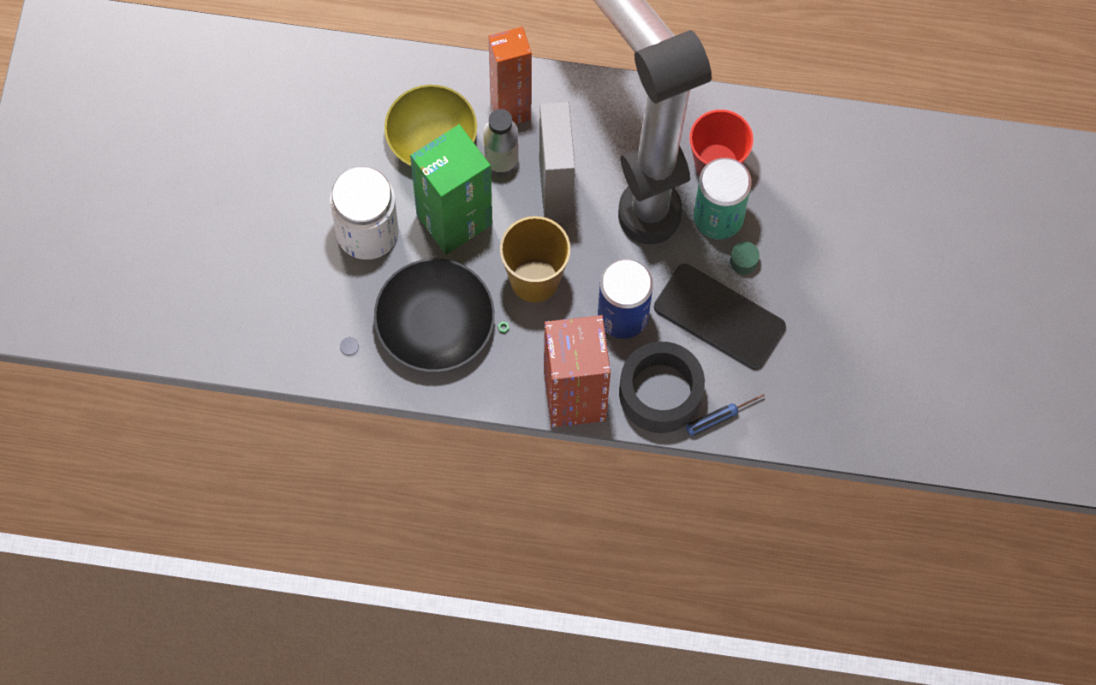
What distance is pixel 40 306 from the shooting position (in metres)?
3.250

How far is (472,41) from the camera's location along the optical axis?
14.290ft

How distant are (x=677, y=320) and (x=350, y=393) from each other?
429mm

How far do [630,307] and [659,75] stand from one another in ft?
1.324

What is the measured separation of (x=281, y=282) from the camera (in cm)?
326.5

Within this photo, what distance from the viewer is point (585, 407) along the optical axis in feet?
10.302

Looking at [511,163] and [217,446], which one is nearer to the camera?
[511,163]

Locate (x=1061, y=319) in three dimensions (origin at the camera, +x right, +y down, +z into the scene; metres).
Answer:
(0.661, -0.029, 3.257)

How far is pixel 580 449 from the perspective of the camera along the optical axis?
411.4cm

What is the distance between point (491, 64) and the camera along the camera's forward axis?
126.30 inches

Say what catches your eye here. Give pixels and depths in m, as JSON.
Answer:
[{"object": "box", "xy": [556, 162], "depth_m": 3.127}]

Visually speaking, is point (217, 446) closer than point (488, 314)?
No

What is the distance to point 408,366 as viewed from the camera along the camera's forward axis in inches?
125.78

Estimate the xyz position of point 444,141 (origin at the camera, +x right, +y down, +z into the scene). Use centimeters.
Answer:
(-12.7, -24.8, 311.9)

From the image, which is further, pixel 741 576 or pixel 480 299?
pixel 741 576

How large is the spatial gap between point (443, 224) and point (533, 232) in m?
0.116

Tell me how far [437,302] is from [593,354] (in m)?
0.302

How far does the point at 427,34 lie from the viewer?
4.359m
